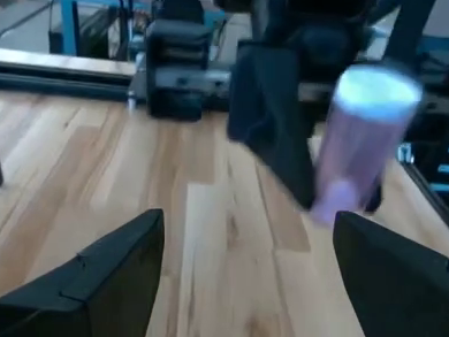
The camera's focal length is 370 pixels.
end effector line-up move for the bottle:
4 cm right / 2 cm up
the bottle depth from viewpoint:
13 cm
